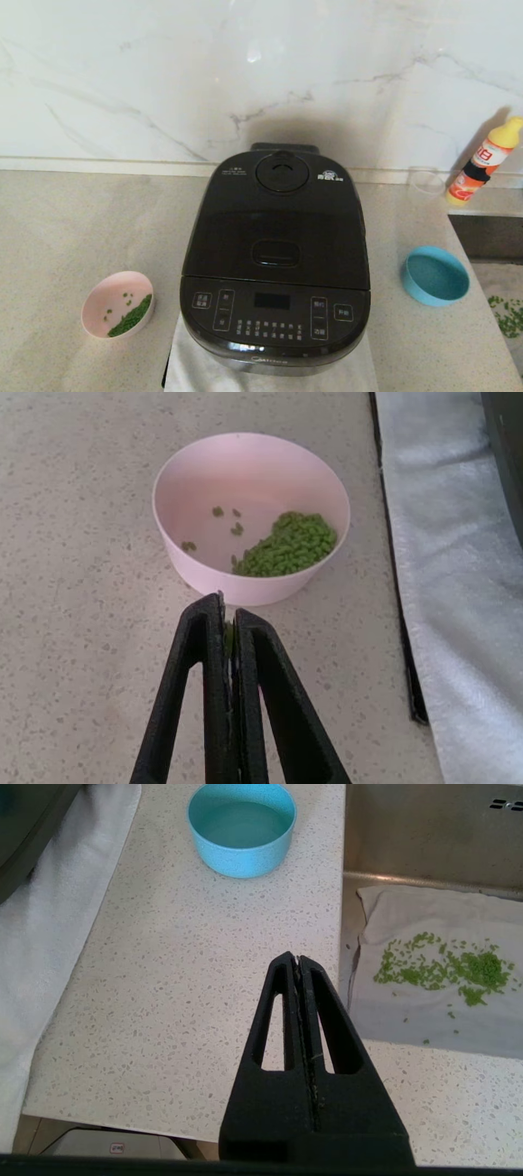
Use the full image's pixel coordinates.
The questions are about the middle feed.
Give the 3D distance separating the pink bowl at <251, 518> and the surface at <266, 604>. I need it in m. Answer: 0.075 m
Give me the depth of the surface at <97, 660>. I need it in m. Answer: 0.339 m
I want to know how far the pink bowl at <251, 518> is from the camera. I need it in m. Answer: 0.426 m
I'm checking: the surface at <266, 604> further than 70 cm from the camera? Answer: No
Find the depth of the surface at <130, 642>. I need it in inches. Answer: 13.8 in
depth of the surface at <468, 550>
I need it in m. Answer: 0.426 m
